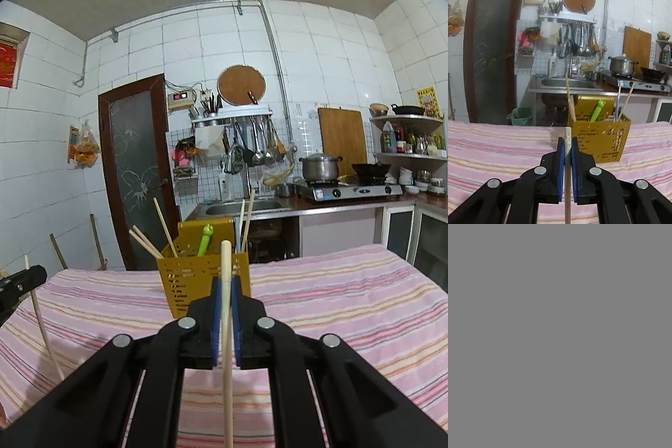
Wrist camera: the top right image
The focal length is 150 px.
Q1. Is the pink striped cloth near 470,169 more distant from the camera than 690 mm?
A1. nope

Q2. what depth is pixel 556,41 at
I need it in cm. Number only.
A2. 136.8

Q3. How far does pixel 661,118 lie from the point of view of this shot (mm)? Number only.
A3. 1338

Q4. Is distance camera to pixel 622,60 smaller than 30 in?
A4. nope

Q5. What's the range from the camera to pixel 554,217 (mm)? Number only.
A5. 231

